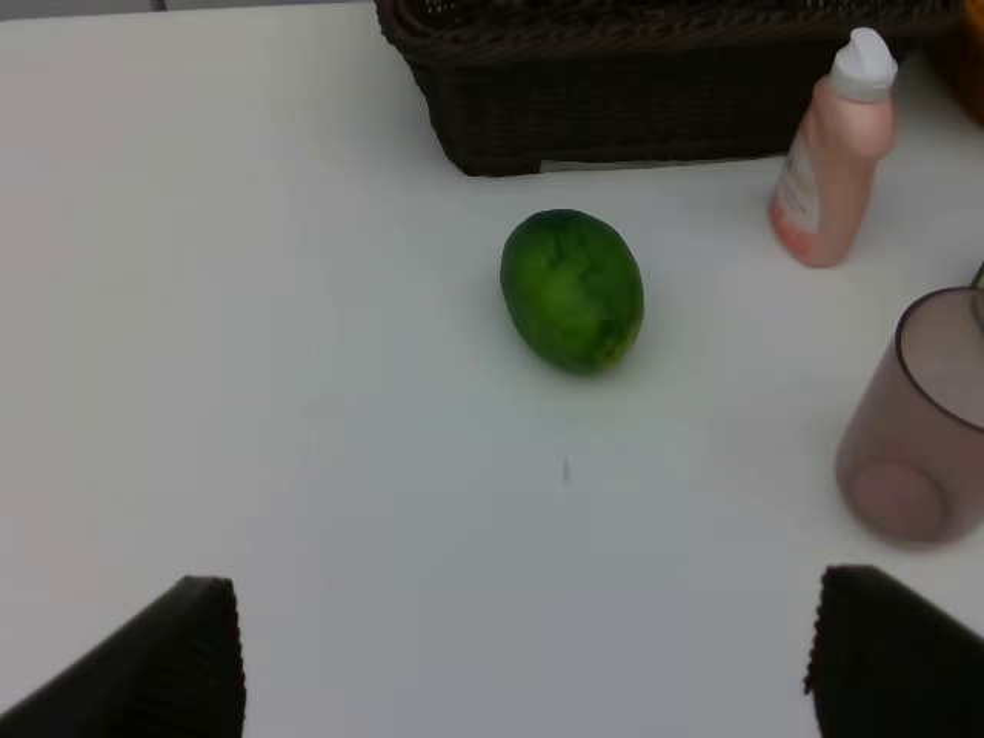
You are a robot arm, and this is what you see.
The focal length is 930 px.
To point straight at the dark basket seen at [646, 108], the robot's hand shifts in its camera picture up.
The side-to-side move that centers the gripper on the dark basket is 8 centimetres right.
The lateral shift required before the jaws line up with the cup is 15 centimetres right.
Compared with the jaws, the pink bottle is off to the right.
